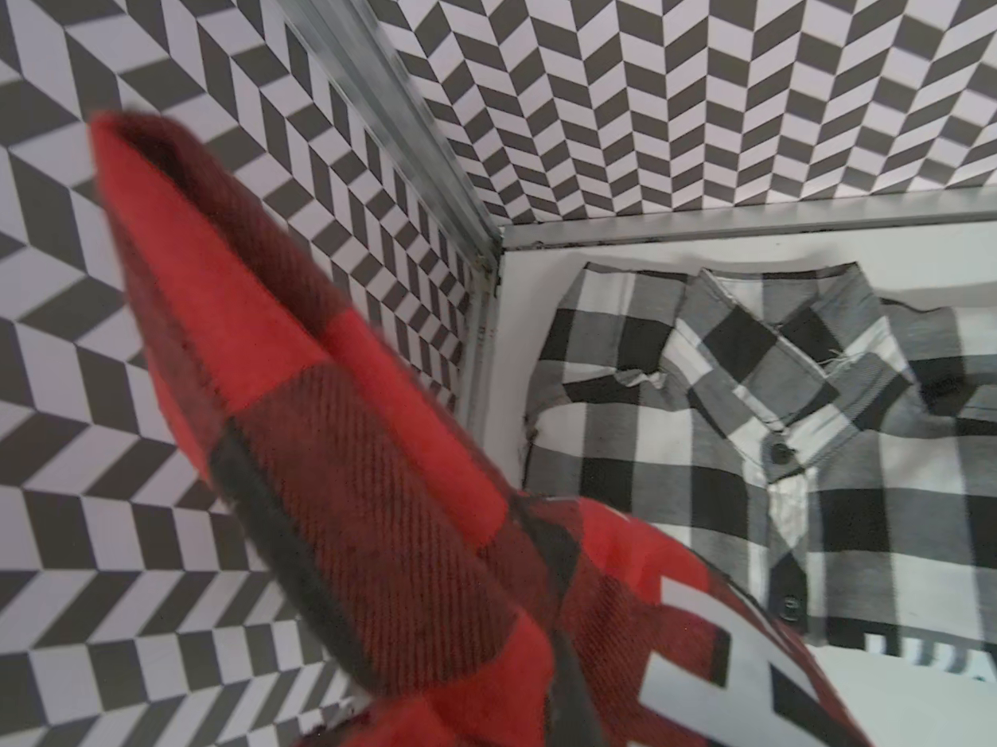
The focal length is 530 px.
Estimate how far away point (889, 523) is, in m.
0.314
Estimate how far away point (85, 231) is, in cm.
20.4
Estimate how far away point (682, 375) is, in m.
0.367
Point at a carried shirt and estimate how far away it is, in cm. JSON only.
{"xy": [917, 471], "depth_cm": 31.8}
